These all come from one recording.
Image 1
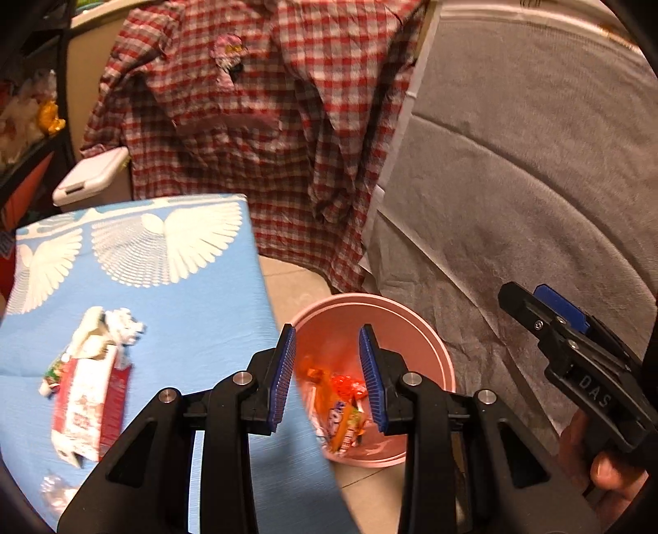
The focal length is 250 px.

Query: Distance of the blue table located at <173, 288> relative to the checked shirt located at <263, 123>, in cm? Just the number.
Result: 40.6
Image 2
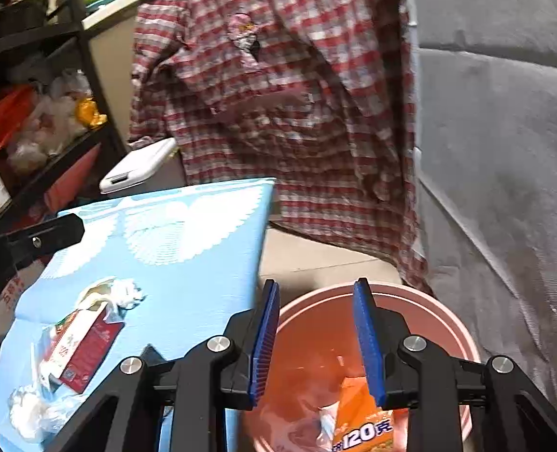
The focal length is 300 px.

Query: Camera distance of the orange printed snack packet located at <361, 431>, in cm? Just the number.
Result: 30.2
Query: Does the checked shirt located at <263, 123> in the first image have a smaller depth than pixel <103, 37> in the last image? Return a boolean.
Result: true
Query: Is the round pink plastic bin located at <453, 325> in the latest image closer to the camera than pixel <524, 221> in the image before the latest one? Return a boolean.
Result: false
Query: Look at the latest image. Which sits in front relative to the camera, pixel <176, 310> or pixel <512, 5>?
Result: pixel <512, 5>
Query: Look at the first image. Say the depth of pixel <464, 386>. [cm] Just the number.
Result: 31.8
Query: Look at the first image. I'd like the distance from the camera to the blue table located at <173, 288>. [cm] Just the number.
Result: 27.0
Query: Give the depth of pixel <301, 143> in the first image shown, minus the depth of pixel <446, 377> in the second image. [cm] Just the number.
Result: 43.9
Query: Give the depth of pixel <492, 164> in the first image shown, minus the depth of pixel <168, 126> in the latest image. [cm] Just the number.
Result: -55.7
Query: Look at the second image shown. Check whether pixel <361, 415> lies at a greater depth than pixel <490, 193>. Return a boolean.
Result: true
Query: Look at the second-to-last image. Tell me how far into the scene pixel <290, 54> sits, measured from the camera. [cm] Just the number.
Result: 34.2
